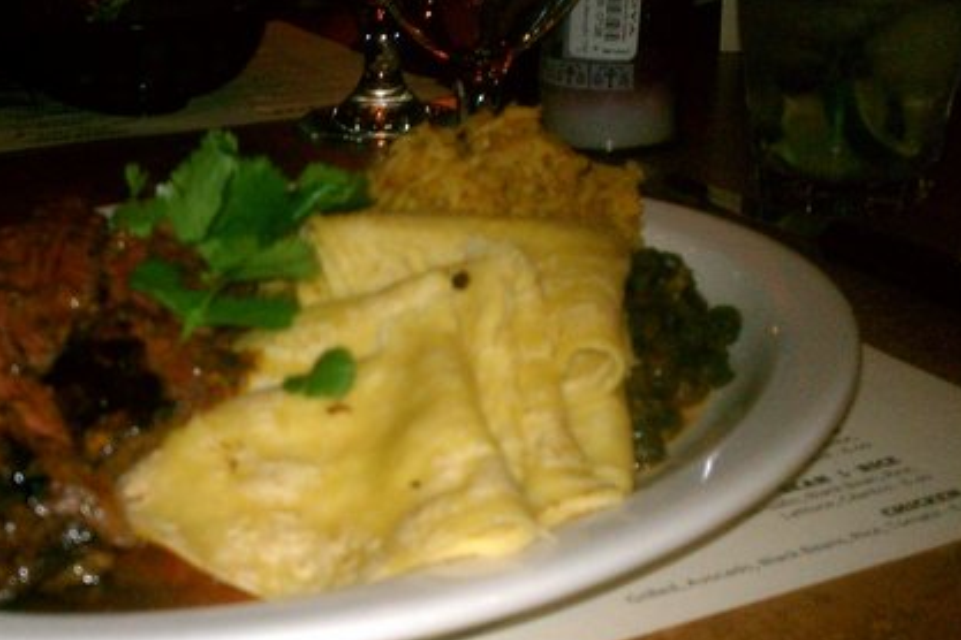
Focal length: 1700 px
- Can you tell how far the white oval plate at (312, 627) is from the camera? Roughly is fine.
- 36 cm
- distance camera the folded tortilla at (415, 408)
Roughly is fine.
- 42 cm
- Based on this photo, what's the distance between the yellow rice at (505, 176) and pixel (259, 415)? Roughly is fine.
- 14 cm
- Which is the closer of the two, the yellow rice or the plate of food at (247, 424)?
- The plate of food
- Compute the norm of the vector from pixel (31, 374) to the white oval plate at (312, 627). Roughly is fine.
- 12 cm
